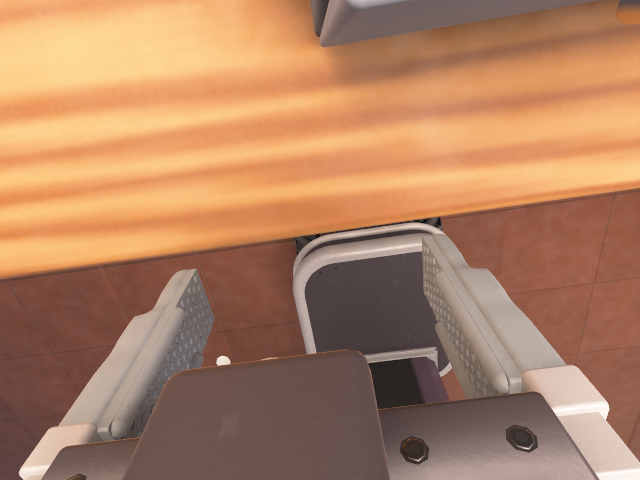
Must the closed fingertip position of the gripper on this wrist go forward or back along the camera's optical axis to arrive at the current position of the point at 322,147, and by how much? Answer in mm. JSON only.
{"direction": "forward", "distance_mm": 63}

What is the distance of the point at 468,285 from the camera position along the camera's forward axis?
113 millimetres

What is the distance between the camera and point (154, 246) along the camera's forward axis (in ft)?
0.818

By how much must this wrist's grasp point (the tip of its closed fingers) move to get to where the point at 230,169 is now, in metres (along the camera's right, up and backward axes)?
(-0.053, 0.061, -0.068)

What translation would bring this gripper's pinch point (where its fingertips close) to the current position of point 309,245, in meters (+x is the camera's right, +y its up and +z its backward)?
(-0.022, 0.004, -0.717)

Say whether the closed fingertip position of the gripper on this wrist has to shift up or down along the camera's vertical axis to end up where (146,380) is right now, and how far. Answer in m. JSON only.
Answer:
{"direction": "down", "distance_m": 0.022}

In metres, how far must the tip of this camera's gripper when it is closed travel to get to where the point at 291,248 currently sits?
0.914

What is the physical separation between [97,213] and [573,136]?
30.5cm

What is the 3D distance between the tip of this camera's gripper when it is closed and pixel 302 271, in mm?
668

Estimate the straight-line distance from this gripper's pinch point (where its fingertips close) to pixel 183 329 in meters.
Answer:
0.055

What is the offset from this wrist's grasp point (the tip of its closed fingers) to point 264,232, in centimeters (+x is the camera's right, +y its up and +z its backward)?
(-3.5, 2.2, -8.8)

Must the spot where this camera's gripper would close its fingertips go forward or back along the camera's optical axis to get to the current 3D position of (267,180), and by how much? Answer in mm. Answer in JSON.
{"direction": "forward", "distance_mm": 72}

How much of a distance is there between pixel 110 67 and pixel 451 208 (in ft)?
0.722

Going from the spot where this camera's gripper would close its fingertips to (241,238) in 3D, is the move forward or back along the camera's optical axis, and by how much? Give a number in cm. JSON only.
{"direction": "forward", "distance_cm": 9.1}

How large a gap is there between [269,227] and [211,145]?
6.3 cm

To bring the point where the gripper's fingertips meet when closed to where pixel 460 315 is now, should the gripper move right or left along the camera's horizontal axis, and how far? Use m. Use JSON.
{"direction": "right", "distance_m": 0.044}

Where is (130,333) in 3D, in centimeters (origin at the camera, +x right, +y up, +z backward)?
(-6.2, -3.1, -11.8)

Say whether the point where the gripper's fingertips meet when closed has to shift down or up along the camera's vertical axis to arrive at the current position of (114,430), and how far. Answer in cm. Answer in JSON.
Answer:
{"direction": "down", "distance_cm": 2.9}

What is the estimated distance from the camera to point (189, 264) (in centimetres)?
108.7

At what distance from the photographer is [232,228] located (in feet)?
0.800
